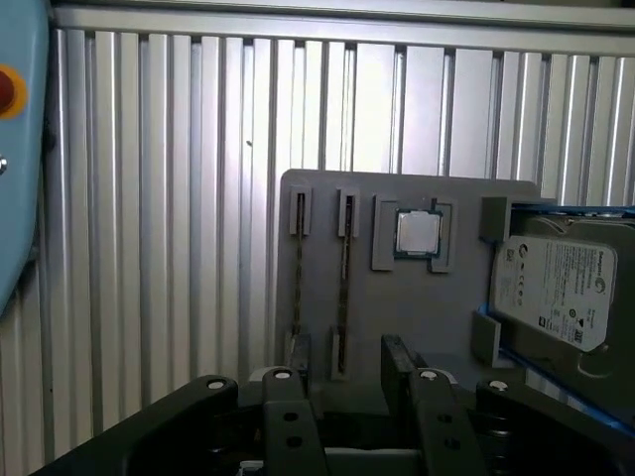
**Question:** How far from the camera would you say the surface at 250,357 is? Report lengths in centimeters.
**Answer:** approximately 32.3 centimeters

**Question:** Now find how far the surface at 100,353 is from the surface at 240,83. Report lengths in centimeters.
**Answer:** approximately 24.6 centimeters

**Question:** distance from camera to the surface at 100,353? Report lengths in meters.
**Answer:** approximately 0.319 meters

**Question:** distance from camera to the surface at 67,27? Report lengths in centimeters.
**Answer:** approximately 29.6 centimeters

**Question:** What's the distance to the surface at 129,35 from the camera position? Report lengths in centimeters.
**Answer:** approximately 29.7 centimeters

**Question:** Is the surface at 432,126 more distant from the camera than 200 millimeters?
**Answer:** yes

